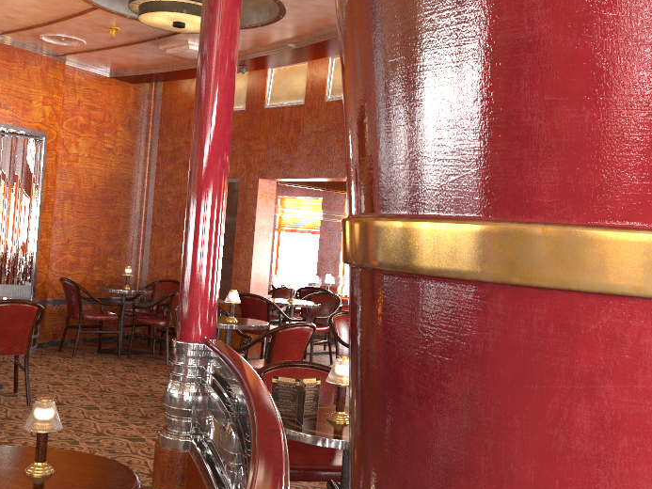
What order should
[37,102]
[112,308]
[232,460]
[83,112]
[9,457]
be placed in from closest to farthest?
[9,457] → [232,460] → [37,102] → [83,112] → [112,308]

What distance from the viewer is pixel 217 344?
4.06 m

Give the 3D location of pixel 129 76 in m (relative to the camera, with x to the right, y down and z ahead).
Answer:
(-2.30, -1.96, 9.66)

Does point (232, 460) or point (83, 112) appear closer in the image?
point (232, 460)

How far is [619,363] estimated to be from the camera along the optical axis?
0.27 meters

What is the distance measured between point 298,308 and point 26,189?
134 inches

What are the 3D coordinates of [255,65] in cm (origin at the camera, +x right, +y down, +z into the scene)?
(-72, -183, 850)

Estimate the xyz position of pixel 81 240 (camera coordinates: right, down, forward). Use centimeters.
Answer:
(-284, -5, 959)

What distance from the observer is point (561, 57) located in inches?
10.6

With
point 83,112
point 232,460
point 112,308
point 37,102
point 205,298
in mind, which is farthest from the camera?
point 112,308

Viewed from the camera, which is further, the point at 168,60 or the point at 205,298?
the point at 168,60

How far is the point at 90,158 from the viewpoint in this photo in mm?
9629

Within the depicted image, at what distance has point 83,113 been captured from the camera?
948cm

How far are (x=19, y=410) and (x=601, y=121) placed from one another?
6.37 m

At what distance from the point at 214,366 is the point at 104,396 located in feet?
10.5

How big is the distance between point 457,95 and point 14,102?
8917mm

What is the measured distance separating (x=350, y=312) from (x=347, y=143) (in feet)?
0.25

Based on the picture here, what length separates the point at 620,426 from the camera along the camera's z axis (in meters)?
0.27

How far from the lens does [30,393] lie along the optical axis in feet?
20.5

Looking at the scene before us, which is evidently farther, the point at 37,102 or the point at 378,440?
the point at 37,102

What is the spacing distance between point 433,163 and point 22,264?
921cm

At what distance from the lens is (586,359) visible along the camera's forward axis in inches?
10.7

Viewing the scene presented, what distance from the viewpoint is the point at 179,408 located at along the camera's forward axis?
4.18m
